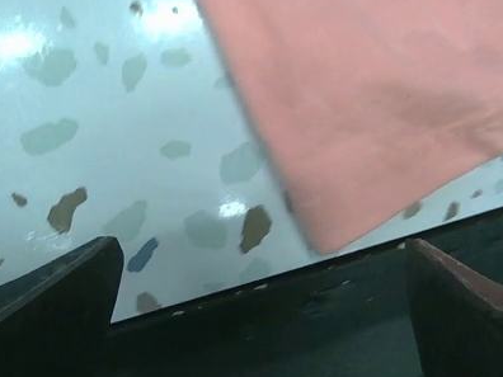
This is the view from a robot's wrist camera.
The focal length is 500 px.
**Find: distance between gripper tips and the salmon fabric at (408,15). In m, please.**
Something like 0.129 m.

